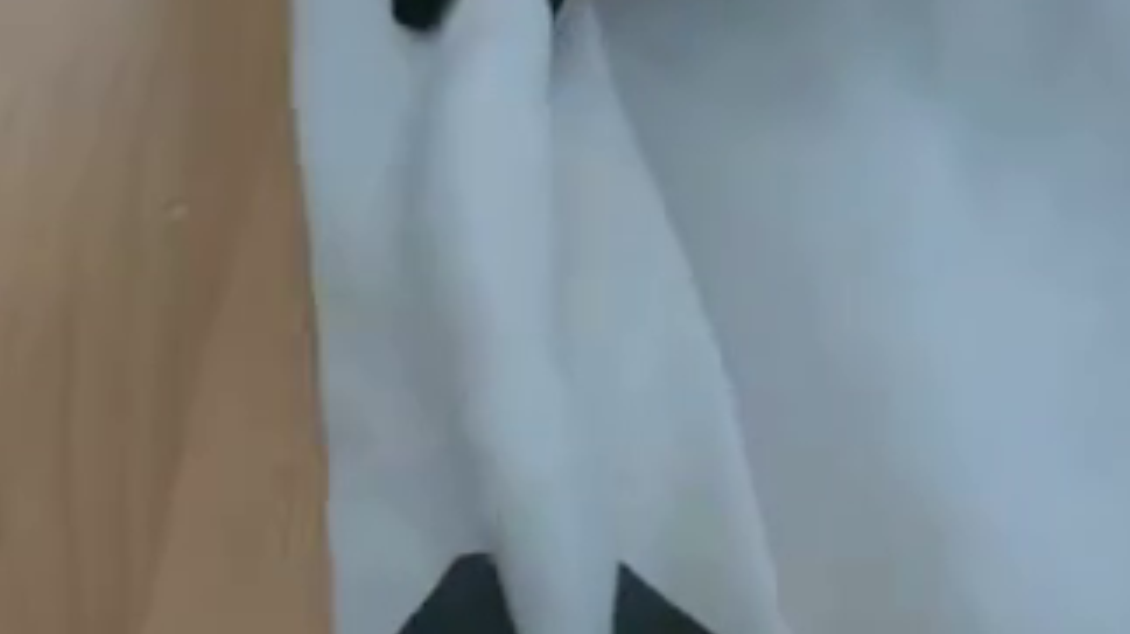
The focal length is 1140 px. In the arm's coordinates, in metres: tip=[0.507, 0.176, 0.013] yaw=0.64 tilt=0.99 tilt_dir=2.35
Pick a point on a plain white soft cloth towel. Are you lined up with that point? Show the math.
Plain white soft cloth towel: pixel (904, 299)
Going straight down, the gripper lands at: (560, 599)
Offset right in the image ≈ 0.041 m
Offset up in the image ≈ 0.039 m
Image right, in the arm's axes = (cos(yaw), sin(yaw)) = (cos(0.64), sin(0.64)) = (0.802, 0.597)
Image up, in the arm's axes = (-sin(yaw), cos(yaw)) = (-0.597, 0.802)
Move = offset right × image right + offset up × image up = 0.041 × (0.802, 0.597) + 0.039 × (-0.597, 0.802) = (0.010, 0.056) m
New position = tip + move = (0.507, 0.176) + (0.010, 0.056) = (0.517, 0.232) m
Length of the move = √(0.010² + 0.056²) = 0.057 m
Lined up (within 0.02 m)? 0.057 ≥ 0.02, so no
